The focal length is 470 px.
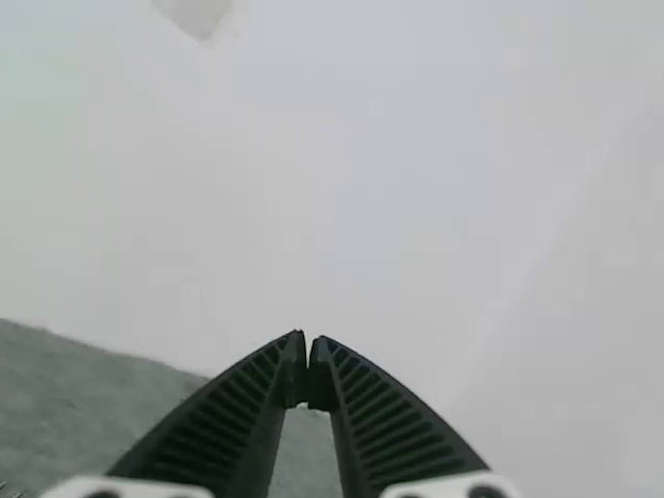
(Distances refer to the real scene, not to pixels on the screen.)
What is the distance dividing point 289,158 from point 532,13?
269 millimetres

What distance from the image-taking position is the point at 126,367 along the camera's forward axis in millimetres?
474

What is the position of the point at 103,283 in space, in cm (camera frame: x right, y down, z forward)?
(-21.4, 3.3, 45.2)

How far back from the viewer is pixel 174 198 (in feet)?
1.456

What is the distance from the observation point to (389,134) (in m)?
0.454

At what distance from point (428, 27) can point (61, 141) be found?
0.349 metres

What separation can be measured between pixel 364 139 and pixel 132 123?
0.694 ft

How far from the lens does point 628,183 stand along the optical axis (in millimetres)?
461

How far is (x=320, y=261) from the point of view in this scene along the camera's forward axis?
0.466m

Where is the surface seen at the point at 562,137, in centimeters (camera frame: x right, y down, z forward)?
(23.2, -11.2, 47.5)

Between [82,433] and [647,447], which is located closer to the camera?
[82,433]

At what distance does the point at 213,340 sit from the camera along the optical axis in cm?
47.0

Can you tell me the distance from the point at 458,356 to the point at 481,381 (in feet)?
0.113

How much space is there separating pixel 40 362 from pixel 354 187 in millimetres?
320

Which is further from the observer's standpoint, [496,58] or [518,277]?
[518,277]

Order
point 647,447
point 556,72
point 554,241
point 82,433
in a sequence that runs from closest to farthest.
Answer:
point 82,433 < point 647,447 < point 556,72 < point 554,241

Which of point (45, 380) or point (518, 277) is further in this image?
point (518, 277)

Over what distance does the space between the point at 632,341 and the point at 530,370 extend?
0.316ft

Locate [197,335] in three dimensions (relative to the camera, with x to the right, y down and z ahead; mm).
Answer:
(-132, 84, 468)

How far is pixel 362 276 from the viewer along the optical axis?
1.554 feet

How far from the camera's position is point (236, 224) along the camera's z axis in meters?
0.452

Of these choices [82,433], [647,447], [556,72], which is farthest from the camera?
[556,72]

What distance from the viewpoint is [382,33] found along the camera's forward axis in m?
0.442
